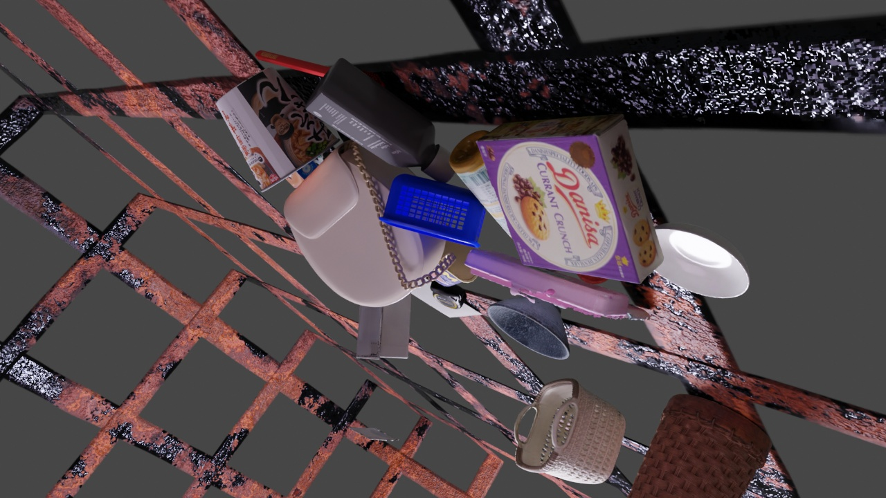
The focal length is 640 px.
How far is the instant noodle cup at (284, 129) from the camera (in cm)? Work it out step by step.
Opposite edges: (249, 78), (301, 169)
Physical size ≈ 13.6 cm
Size in the image = √((301 − 249)² + (169 − 78)²) = 105 px
Distance = focal length × physical size / size in the image = 640 × 13.6 / 105 = 82.9 cm
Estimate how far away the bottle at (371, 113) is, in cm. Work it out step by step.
Opposite edges: (319, 81), (454, 174)
Physical size ≈ 18.0 cm
Size in the image = √((454 − 319)² + (174 − 81)²) = 164 px
Distance = focal length × physical size / size in the image = 640 × 18.0 / 164 = 70.2 cm
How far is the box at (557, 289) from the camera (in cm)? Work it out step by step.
Opposite edges: (465, 258), (647, 318)
Physical size ≈ 23.5 cm
Size in the image = √((647 − 465)² + (318 − 258)²) = 192 px
Distance = focal length × physical size / size in the image = 640 × 23.5 / 192 = 78.3 cm
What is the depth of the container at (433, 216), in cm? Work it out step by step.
Opposite edges: (387, 196), (483, 222)
Physical size ≈ 11.3 cm
Size in the image = √((483 − 387)² + (222 − 196)²) = 99 px
Distance = focal length × physical size / size in the image = 640 × 11.3 / 99 = 73.1 cm
